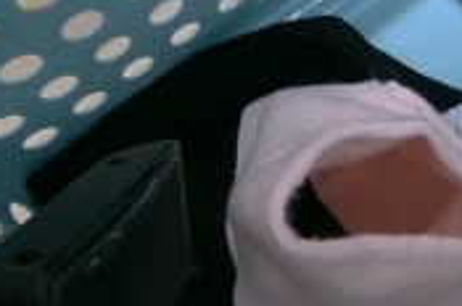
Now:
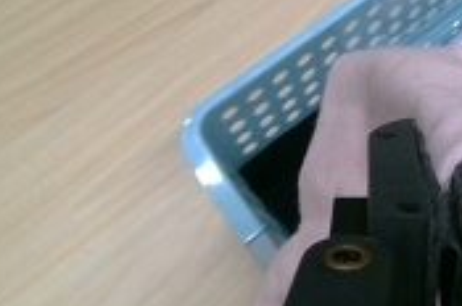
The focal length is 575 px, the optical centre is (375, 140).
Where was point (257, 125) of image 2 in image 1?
[32, 100]
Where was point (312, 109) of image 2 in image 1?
[188, 49]
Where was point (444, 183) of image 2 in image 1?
moved
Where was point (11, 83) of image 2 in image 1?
out of view
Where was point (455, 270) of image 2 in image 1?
on the gripper
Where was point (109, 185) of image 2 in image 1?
out of view
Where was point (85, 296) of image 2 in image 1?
out of view
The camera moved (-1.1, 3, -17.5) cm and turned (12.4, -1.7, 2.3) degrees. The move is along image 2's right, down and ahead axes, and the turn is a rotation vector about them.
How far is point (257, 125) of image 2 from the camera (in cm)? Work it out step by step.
In image 1: (32, 100)
Lens distortion: small
Without the rotation = (32, 100) rotated by (-12.4, 1.7, -2.3) degrees = (52, 238)
Disparity in x = 52 − 257 = -205 px
Pixels from centre = 52 − 375 = -323 px
Depth = (focal length × move right − pixels from centre × move ahead) ÷ disparity = (575 × (-1.1) − (-323) × (-17.5)) ÷ (-205) = (-632.5 − 5652.5) ÷ (-205) = -6285 ÷ (-205) = 30.7 cm
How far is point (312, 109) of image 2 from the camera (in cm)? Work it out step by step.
In image 1: (188, 49)
Lens distortion: small
Without the rotation = (188, 49) rotated by (-12.4, 1.7, -2.3) degrees = (207, 182)
Disparity in x = 207 − 312 = -105 px
Pixels from centre = 207 − 375 = -168 px
Depth = (focal length × move right − pixels from centre × move ahead) ÷ disparity = (575 × (-1.1) − (-168) × (-17.5)) ÷ (-105) = (-632.5 − 2940) ÷ (-105) = -3572.5 ÷ (-105) = 34.0 cm
